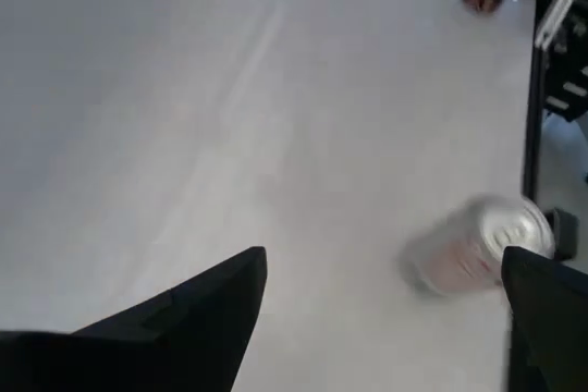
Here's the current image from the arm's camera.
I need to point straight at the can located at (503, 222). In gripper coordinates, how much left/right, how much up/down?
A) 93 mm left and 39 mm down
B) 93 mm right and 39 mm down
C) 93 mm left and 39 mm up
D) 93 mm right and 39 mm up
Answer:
B)
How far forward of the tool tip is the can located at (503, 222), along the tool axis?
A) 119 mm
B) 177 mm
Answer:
A)
